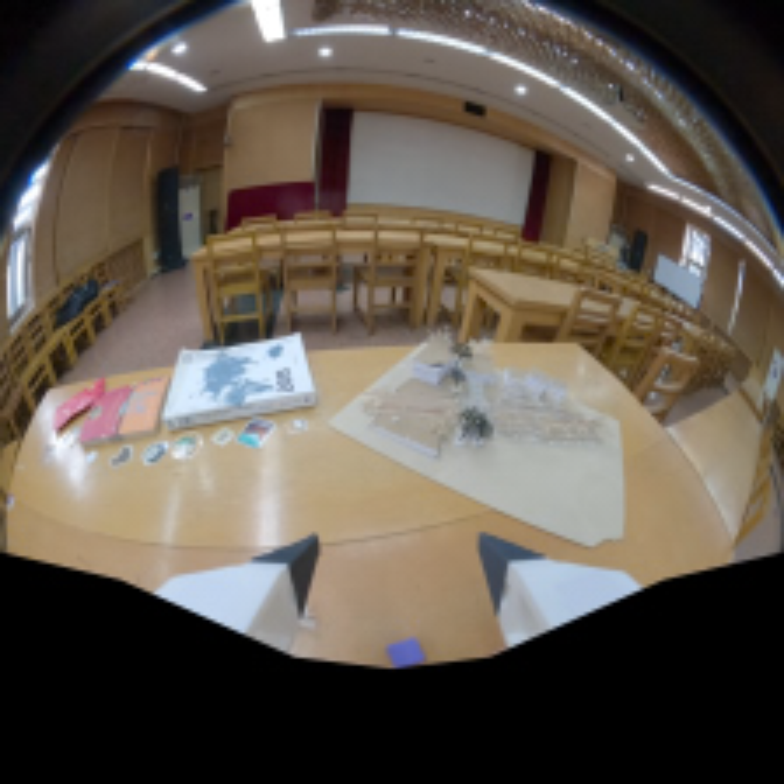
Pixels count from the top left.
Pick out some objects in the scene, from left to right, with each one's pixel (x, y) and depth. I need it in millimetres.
small sticker: [155, 453]; 386 mm
black speaker: [169, 236]; 3857 mm
small sticker: [183, 449]; 404 mm
small sticker: [222, 435]; 439 mm
wooden chair: [236, 271]; 1867 mm
small sticker: [253, 432]; 456 mm
white box: [271, 376]; 525 mm
wooden chair: [295, 285]; 2097 mm
white projection screen: [393, 159]; 4984 mm
wooden chair: [393, 264]; 2208 mm
wooden table: [400, 558]; 320 mm
wooden table: [519, 299]; 1171 mm
wooden chair: [589, 320]; 1247 mm
wooden chair: [628, 351]; 1487 mm

